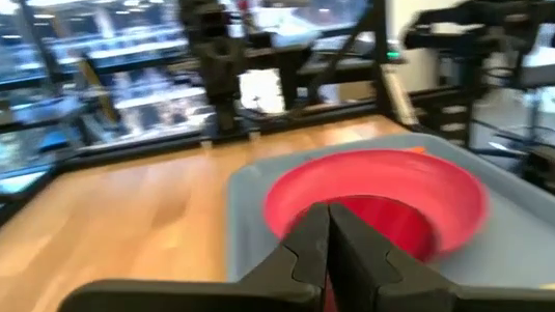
point (165, 169) depth = 66.2 centimeters
point (473, 276) depth = 29.4 centimeters
point (320, 185) depth = 47.3 centimeters
the tray at (249, 226) depth = 42.1 centimeters
point (318, 44) depth = 141.1 centimeters
